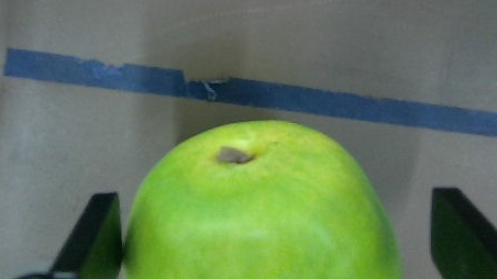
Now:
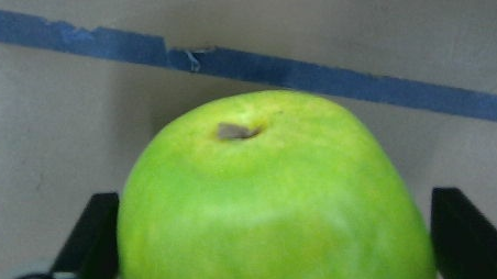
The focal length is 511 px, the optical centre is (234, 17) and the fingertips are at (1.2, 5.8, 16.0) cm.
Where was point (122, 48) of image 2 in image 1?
[146, 82]
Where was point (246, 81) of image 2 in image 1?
[258, 107]
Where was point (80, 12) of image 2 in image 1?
[109, 51]
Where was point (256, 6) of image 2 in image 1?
[264, 39]
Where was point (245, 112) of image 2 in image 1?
[248, 139]
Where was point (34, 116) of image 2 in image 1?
[70, 145]
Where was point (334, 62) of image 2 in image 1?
[337, 87]
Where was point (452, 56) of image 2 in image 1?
[446, 78]
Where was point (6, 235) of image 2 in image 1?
[46, 253]
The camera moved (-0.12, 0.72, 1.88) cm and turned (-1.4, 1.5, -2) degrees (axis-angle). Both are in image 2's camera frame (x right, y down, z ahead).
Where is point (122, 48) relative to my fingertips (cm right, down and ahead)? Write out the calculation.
Match in image 1: (146, 82)
Lens distortion: small
With the camera's turn undone = (146, 82) rotated by (1.4, -1.5, 2) degrees = (130, 66)
Shift in y = 66 - 48 = 18 px
Pixels from centre = 66 - 17 = 49 px
Depth = (focal length * move down - pixels from centre * move ahead) / shift = (511 * 0.72 - 49 * 1.88) / 18 = (367.92 - 92.12) / 18 = 275.8 / 18 = 15.3 cm
Right of the camera = (x - centre x) * depth / focal length = (122 - 234) * 15.3 / 511 = -3.4 cm
Down from the camera = (y - centre y) * depth / focal length = (48 - 17) * 15.3 / 511 = 0.9 cm
Offset = (right, down, depth) - fingertips = (-3.4, 0.9, 15.3) - (1.2, 5.8, 16.0) = (-4.6, -4.9, -0.7) cm
Between the fingers? no
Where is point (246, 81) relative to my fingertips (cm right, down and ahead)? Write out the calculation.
Match in image 1: (258, 107)
Lens distortion: small
With the camera's turn undone = (258, 107) rotated by (1.4, -1.5, 2) degrees = (242, 95)
Shift in y = 95 - 81 = 14 px
Pixels from centre = 95 - 17 = 78 px
Depth = (focal length * move down - pixels from centre * move ahead) / shift = (511 * 0.72 - 78 * 1.88) / 14 = (367.92 - 146.64) / 14 = 221.28 / 14 = 15.8 cm
Right of the camera = (x - centre x) * depth / focal length = (246 - 234) * 15.8 / 511 = 0.4 cm
Down from the camera = (y - centre y) * depth / focal length = (81 - 17) * 15.8 / 511 = 2.0 cm
Offset = (right, down, depth) - fingertips = (0.4, 2.0, 15.8) - (1.2, 5.8, 16.0) = (-0.8, -3.8, -0.2) cm
Between the fingers? no
